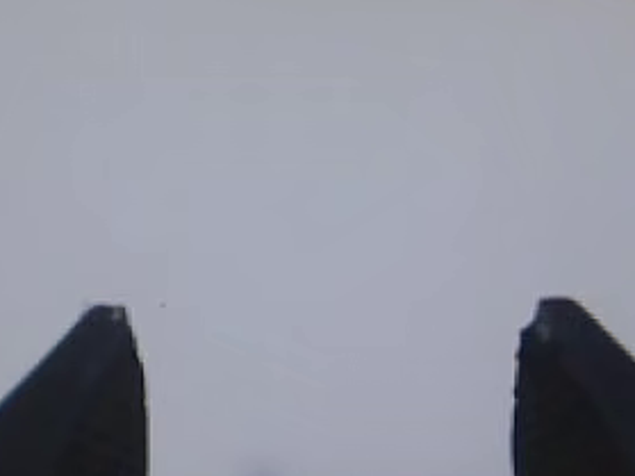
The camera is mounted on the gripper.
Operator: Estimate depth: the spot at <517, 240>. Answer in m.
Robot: approximately 0.391 m
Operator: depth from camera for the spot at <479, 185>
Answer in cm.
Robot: approximately 40.2 cm
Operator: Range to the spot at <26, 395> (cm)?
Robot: approximately 9.9 cm
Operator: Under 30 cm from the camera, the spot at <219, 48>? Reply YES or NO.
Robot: NO
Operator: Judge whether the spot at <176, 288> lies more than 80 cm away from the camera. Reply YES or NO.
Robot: NO
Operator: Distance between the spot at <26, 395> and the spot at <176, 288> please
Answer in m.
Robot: approximately 0.274 m
